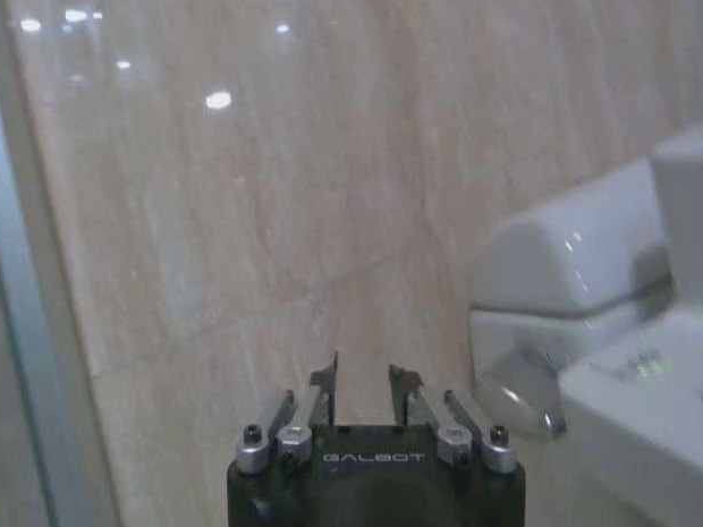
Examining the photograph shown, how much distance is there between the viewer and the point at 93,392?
29.0 cm

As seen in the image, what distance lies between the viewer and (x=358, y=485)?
0.11 m

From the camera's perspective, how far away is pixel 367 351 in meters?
0.37

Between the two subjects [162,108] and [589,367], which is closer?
[589,367]

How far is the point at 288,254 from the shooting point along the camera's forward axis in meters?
0.37

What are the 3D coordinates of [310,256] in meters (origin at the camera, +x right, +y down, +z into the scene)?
(-0.042, -0.005, 0.370)

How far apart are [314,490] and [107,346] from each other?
0.28 metres

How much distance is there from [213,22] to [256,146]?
0.355 ft

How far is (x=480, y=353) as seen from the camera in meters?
0.39

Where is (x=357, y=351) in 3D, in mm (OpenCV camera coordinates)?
(6, 67, 369)

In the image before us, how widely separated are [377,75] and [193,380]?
304 mm

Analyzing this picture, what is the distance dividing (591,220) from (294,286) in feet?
0.86

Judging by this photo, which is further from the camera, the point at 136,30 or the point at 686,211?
the point at 136,30

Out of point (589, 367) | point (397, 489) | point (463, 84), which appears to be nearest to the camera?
point (397, 489)

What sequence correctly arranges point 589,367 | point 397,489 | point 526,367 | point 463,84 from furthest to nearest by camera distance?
point 463,84 > point 526,367 > point 589,367 > point 397,489

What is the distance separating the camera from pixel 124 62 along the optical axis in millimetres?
353

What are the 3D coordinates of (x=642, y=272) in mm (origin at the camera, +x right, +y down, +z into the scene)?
(219, 5, 274)

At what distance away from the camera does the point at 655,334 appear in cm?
22.3

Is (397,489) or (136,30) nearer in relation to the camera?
(397,489)

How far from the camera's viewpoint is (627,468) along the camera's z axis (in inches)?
6.96

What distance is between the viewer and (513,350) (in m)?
0.34

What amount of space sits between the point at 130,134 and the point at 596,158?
21.02 inches

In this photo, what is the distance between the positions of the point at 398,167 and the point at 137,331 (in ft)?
0.93
